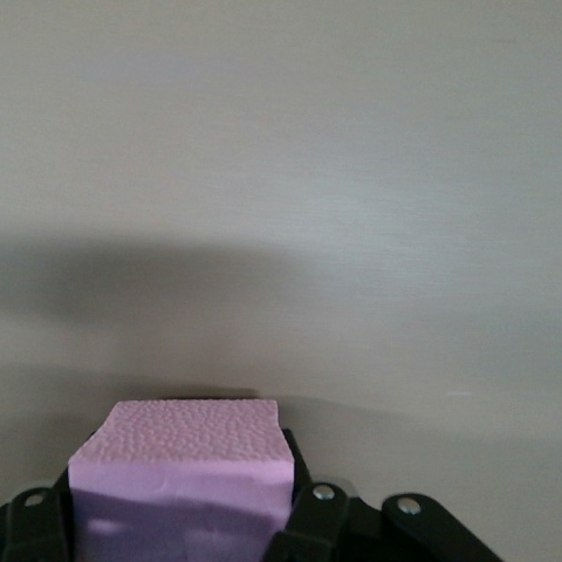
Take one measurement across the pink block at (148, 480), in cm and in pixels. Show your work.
Actual size ≈ 5.9 cm
Opposite edges: (69, 480), (293, 480)
Apparent size = 293 - 69 = 224 px
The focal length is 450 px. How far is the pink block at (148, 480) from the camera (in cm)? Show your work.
Depth = focal length * actual size / apparent size = 450 * 5.9 / 224 = 11.9 cm
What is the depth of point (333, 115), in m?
0.177
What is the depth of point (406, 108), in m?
0.176
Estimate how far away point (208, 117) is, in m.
0.179
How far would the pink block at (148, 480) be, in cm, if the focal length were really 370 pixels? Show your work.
Depth = focal length * actual size / apparent size = 370 * 5.9 / 224 = 9.7 cm
